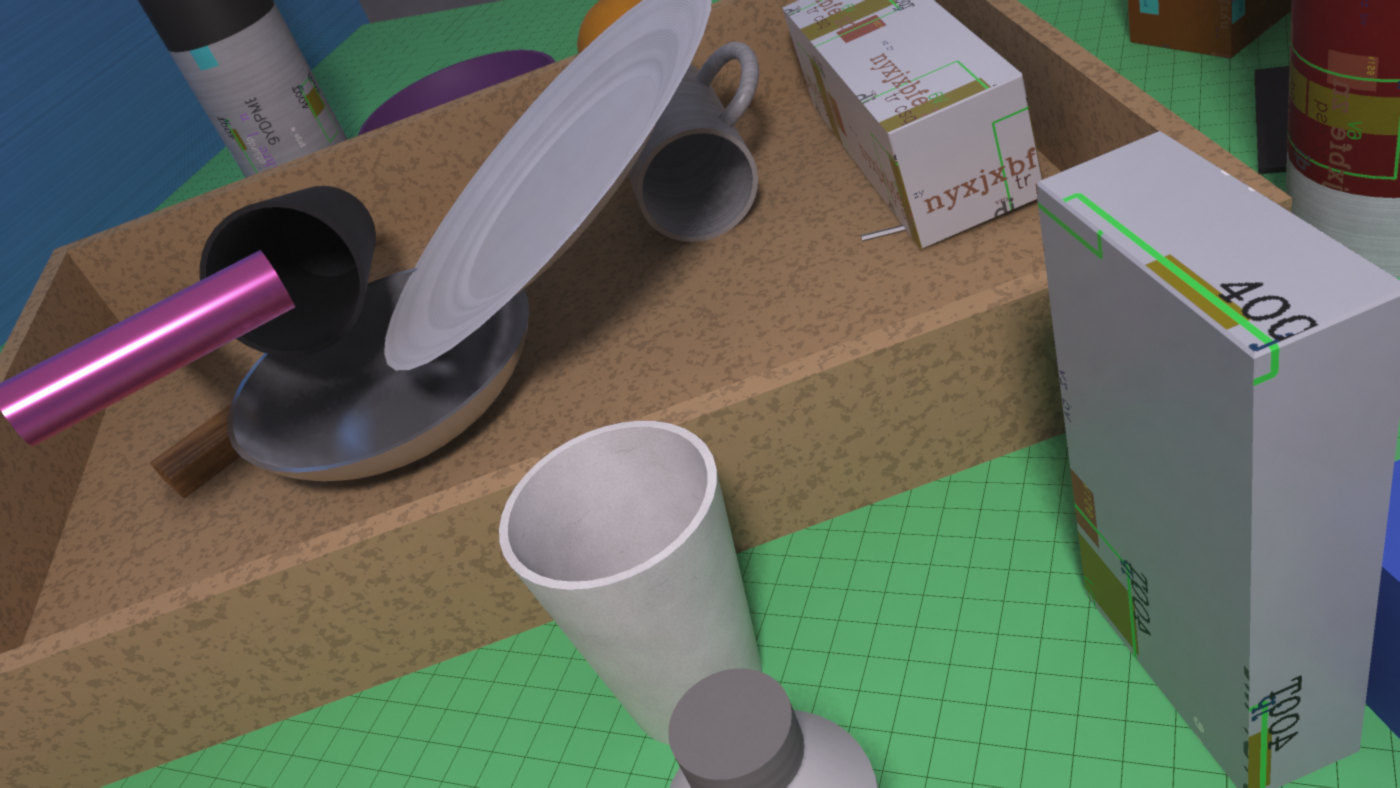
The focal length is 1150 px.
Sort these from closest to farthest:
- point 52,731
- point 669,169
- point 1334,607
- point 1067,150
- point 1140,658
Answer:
1. point 1334,607
2. point 1140,658
3. point 52,731
4. point 1067,150
5. point 669,169

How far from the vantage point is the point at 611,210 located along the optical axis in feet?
2.39

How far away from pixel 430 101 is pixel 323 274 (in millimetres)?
278

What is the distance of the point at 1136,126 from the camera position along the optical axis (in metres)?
0.51

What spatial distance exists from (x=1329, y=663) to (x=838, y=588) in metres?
0.18

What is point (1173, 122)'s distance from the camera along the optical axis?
19.29 inches

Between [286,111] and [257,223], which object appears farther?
[286,111]

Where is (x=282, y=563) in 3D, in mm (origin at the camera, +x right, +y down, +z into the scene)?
(-158, 64, 437)

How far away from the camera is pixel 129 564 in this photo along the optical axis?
1.934 feet

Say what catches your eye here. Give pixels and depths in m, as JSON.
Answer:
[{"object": "box", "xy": [1226, 446], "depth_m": 0.264}, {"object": "plate", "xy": [546, 178], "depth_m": 0.616}]

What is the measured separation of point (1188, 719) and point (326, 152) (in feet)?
2.00

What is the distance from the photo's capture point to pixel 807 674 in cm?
42.2

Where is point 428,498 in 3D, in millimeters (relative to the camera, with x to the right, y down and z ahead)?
(-104, 40, 441)

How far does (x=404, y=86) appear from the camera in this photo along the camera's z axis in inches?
40.15

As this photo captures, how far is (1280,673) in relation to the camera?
307 mm

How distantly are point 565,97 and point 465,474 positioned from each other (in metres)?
0.23

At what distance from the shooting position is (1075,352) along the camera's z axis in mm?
329

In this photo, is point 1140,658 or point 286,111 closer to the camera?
point 1140,658
